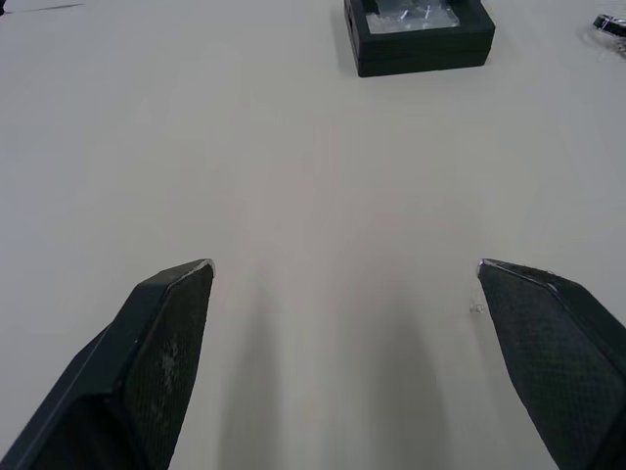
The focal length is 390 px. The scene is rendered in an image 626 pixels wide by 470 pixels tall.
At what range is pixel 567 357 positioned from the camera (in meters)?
0.065

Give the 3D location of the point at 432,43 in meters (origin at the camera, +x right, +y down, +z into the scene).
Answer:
(0.063, -0.100, 0.202)

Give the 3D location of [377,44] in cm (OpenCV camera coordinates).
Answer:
(3.3, -9.8, 20.0)

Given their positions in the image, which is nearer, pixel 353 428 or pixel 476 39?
pixel 353 428

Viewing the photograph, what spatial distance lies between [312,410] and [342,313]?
34mm

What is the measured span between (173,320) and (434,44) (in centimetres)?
19.6

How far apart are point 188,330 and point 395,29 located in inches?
8.11

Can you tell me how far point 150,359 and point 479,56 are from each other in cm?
22.4

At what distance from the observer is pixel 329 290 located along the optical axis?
14.3 centimetres

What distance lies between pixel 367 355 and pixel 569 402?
70mm

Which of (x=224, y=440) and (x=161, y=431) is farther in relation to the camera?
(x=224, y=440)

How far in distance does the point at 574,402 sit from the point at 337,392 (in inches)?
2.87

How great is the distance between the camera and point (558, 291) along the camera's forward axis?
0.071 m

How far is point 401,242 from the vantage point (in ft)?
0.493

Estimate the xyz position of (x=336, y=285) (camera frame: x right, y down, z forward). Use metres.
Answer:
(0.009, 0.019, 0.144)

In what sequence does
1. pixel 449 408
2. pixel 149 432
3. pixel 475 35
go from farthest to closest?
pixel 475 35 → pixel 449 408 → pixel 149 432

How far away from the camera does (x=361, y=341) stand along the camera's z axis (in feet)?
0.432

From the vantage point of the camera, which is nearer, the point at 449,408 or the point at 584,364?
the point at 584,364

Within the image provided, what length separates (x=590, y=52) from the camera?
21.4 cm

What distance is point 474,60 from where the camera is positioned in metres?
0.214

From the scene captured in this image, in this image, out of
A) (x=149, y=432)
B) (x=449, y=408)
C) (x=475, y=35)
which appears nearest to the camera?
(x=149, y=432)

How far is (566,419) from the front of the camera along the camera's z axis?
0.216ft

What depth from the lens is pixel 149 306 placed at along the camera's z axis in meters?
0.067
